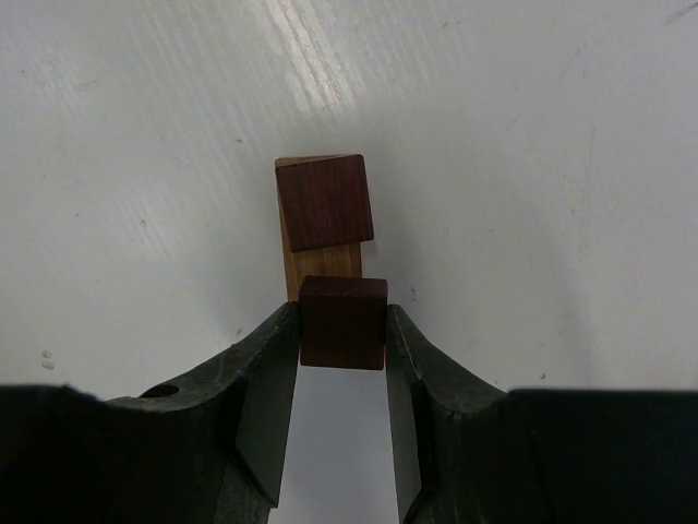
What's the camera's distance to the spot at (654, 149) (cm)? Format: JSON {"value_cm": 17.7}
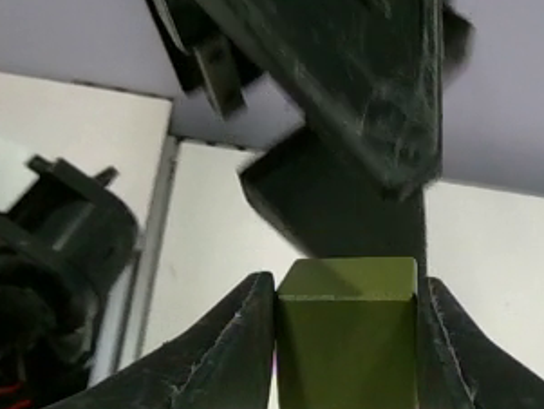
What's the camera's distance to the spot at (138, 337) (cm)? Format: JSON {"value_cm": 52.7}
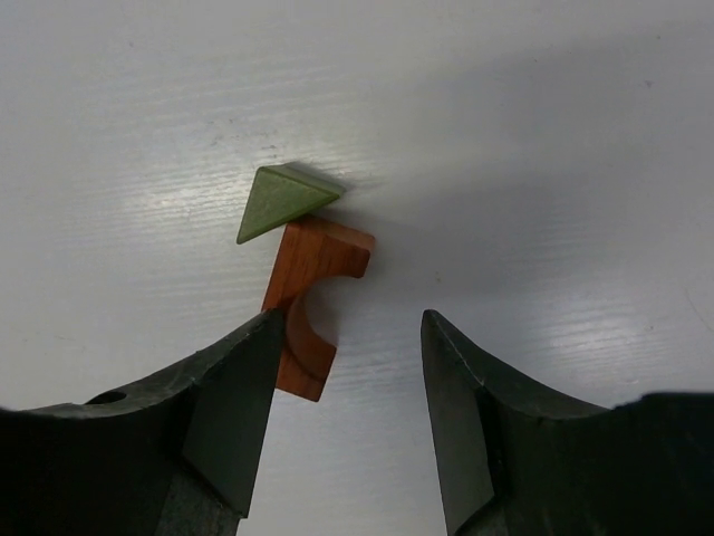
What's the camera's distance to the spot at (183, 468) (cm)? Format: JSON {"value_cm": 7.3}
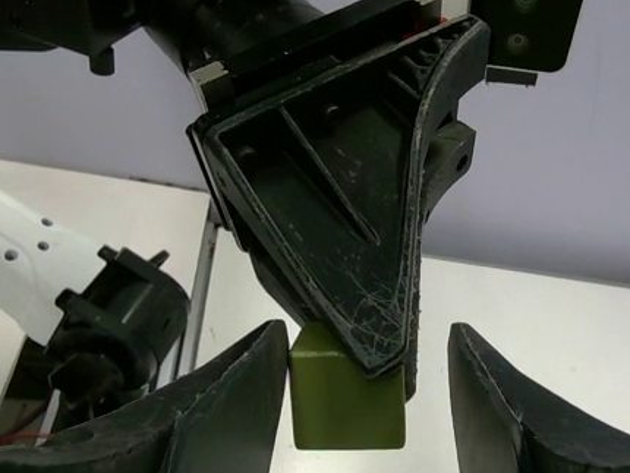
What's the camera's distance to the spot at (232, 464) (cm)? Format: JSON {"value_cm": 10.2}
